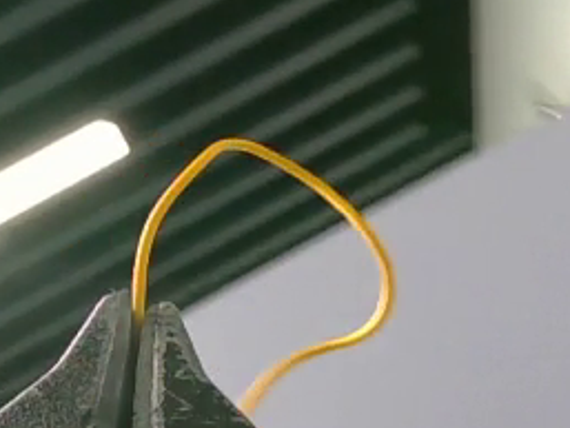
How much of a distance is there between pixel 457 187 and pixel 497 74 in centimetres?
118.8

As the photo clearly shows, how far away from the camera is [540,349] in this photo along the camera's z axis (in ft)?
2.577

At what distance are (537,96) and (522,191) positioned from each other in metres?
1.067

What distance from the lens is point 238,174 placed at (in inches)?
79.51

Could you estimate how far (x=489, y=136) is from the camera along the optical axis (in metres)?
2.240

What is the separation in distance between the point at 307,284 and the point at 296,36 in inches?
42.17

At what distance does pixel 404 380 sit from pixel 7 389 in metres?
1.612

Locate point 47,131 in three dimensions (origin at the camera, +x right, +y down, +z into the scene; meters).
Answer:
(-0.466, -0.161, 1.667)

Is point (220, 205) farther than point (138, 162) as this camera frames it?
Yes

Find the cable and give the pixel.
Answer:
[231, 145]

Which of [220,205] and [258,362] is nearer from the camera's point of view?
[258,362]

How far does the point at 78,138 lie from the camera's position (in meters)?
1.685

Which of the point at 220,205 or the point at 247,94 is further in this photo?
the point at 220,205

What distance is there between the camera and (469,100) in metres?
2.212

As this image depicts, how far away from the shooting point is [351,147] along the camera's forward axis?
7.017 ft

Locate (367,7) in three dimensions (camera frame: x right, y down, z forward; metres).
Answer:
(0.168, -0.433, 1.859)

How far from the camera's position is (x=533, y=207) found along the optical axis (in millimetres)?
861

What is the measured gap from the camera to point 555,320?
79.9cm
